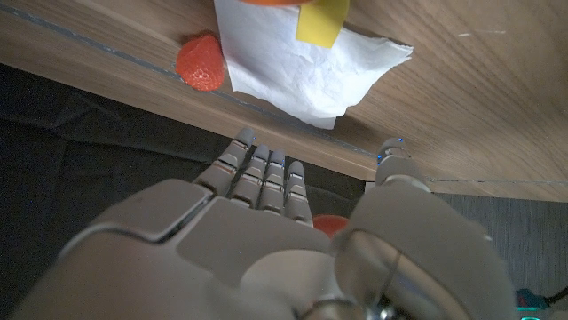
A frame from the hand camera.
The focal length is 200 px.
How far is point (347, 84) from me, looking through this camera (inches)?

8 in.

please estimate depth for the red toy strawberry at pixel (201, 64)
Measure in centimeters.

It's roughly 18 cm from the lens.

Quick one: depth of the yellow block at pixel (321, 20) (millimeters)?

It's roughly 113 mm from the lens.

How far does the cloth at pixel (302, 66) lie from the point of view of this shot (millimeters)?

About 188 mm from the camera.

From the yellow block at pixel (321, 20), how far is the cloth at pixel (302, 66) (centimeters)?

It's about 8 cm.

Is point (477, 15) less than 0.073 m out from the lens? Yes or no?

No.

